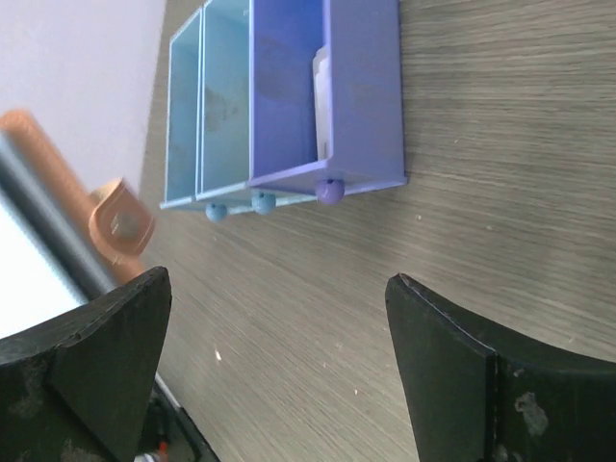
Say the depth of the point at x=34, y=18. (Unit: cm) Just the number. 56.5
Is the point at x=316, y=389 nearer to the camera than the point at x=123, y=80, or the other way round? point at x=316, y=389
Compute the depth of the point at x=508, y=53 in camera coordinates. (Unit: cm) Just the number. 22.9
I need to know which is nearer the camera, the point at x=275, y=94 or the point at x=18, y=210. point at x=18, y=210
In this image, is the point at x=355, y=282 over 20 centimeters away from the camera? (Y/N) Y.
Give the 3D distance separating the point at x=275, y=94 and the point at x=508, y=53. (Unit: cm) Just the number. 14.6
